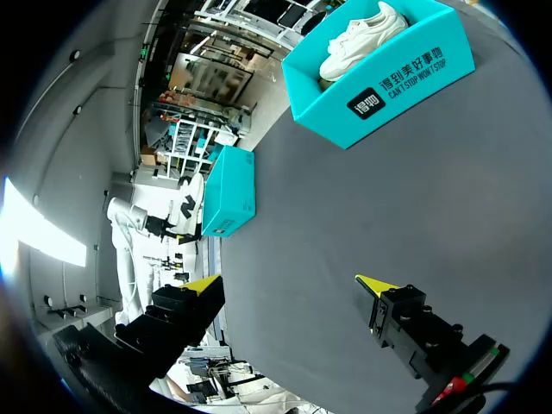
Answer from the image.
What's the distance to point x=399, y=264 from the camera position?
0.24 meters

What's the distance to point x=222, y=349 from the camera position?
1.67 meters

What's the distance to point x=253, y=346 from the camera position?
0.59 meters

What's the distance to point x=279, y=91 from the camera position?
2.47 meters

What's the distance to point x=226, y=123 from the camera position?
3.02 meters

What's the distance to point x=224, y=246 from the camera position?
0.95 meters

